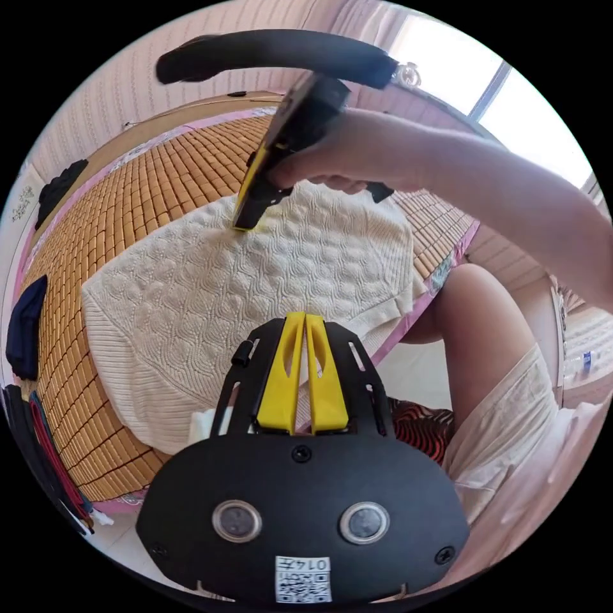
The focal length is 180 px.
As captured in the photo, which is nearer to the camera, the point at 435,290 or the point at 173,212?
the point at 173,212

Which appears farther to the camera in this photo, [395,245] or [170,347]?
[395,245]

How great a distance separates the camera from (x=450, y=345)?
32.3 centimetres

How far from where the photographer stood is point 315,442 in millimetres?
49

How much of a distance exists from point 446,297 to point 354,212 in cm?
29.0

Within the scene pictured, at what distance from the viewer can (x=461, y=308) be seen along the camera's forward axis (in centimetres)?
30.0

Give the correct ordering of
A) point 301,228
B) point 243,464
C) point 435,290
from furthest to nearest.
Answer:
point 435,290 > point 301,228 > point 243,464

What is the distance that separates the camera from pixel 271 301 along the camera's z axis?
20.4 centimetres

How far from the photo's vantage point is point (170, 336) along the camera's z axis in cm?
17.3

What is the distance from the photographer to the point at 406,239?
0.27 m

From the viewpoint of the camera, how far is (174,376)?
0.16 meters

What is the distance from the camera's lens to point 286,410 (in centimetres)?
6.4

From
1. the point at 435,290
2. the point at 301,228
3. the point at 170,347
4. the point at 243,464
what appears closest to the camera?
the point at 243,464

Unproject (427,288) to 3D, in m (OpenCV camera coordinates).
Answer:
(0.235, -0.049, 0.313)

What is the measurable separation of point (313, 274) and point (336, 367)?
16.4 cm

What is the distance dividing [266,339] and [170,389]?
16.2 cm

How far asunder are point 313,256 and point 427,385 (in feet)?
3.88

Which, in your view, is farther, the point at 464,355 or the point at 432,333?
the point at 432,333

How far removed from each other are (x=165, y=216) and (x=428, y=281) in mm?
507

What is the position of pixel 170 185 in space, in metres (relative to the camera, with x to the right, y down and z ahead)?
(-0.298, -0.272, 0.255)

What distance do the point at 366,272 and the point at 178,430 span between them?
316 mm

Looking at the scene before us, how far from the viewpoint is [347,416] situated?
0.206ft

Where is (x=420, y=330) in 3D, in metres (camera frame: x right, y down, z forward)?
(0.309, 0.048, 0.447)
